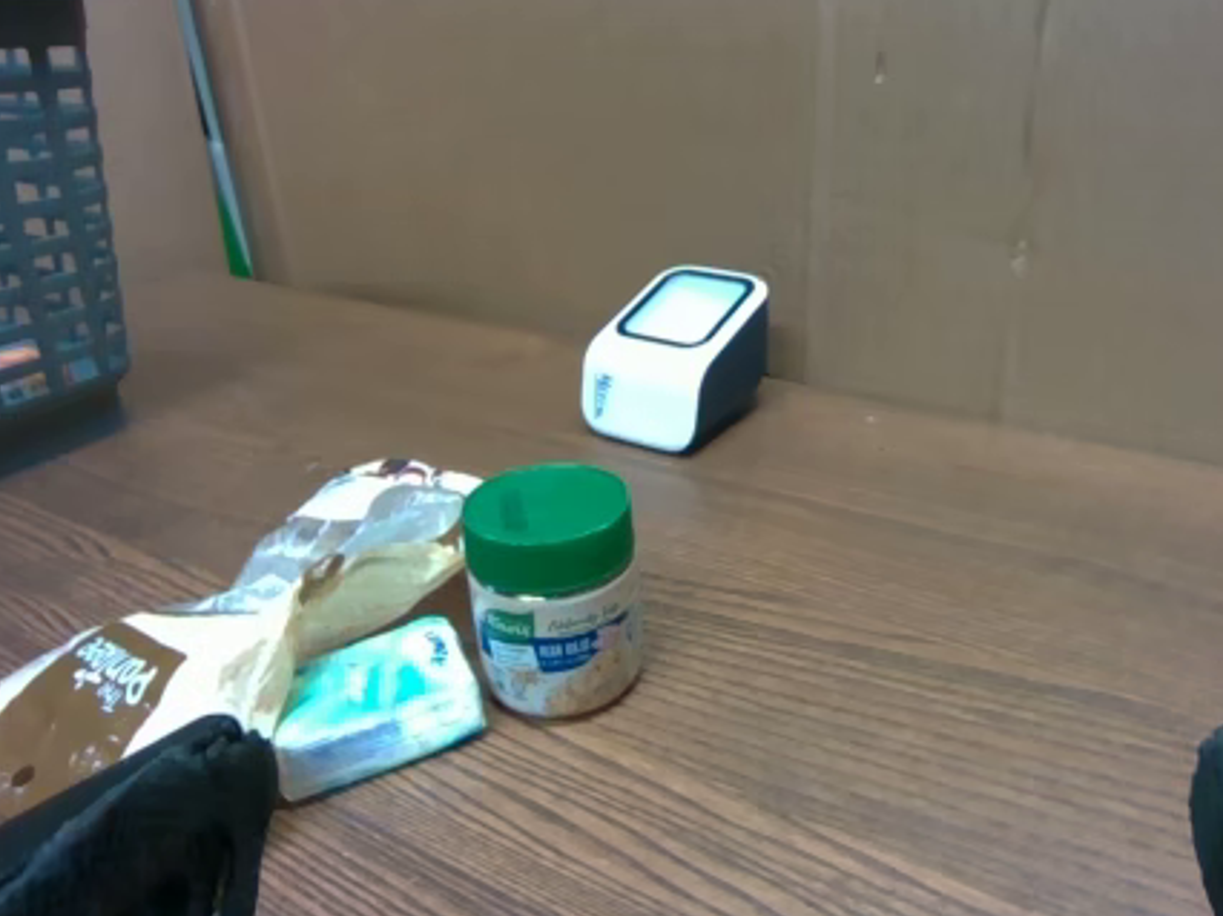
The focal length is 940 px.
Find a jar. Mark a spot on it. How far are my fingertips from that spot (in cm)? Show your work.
Where the fingertips would meet: at (747, 769), depth: about 9.5 cm
Jar: at (549, 541), depth: about 34.1 cm
Ahead = object depth - fingertip depth = 34.1 - 9.5 = 24.6 cm
Right of the fingertips: about -7.3 cm
Down from the fingertips: about 0.7 cm
Straight-line distance = sqrt(ahead^2 + right^2 + down^2) = sqrt(24.6^2 + (-7.3)^2 + 0.7^2) = 25.7 cm
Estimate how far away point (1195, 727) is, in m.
0.371
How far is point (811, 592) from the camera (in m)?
0.458
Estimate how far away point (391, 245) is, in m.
0.910
